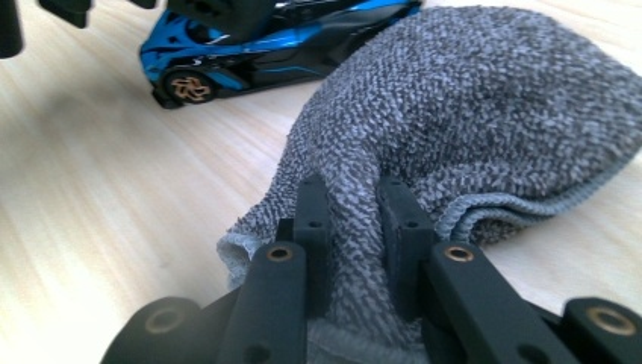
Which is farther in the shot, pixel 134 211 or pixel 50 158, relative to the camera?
pixel 50 158

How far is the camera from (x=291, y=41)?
14.3 centimetres

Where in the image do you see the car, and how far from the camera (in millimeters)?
(258, 46), 145 millimeters

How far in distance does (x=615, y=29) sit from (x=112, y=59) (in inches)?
10.34

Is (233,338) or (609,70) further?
(609,70)

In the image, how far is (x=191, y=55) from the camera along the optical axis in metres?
0.151

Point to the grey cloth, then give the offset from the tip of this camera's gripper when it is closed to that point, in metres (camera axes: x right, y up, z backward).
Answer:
(485,106), offset (0.032, 0.025, 0.030)

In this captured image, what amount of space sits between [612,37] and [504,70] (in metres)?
0.108

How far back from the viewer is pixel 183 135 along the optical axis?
161mm

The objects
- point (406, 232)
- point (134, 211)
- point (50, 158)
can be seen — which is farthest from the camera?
point (50, 158)

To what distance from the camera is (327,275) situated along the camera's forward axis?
0.073 meters

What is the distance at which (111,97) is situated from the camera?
0.605ft

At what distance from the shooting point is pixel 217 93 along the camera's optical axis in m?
0.164

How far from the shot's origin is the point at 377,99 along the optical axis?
9.1 cm

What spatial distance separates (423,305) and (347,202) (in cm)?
2.9

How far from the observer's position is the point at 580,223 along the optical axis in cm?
11.0

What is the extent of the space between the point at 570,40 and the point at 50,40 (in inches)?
11.45

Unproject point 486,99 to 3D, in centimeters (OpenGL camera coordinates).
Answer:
(4.1, 2.0, -8.2)

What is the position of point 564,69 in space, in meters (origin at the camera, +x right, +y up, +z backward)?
(0.058, 0.027, -0.078)
